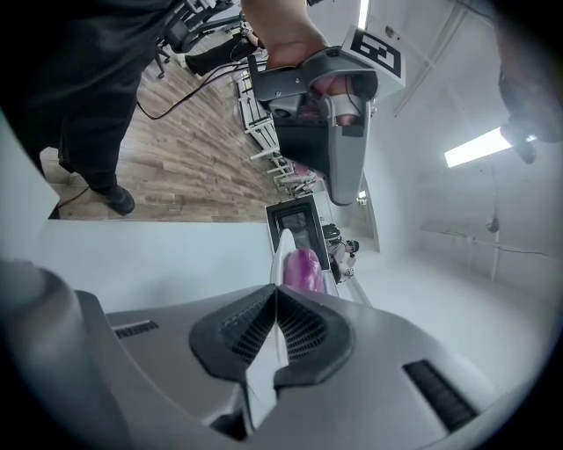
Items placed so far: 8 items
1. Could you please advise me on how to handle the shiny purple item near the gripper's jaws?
Grip it gently around its middle and avoid squeezing too hard, so its smooth surface isn't marked.
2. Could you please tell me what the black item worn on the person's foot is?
A black shoe.
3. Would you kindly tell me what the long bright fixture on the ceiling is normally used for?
It is normally used to light up the room.
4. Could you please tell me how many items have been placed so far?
8 items
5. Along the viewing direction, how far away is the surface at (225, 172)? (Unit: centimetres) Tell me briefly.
Somewhere near 172.4 cm.
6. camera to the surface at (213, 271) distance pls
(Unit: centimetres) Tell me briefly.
Its depth is about 26.7 cm.
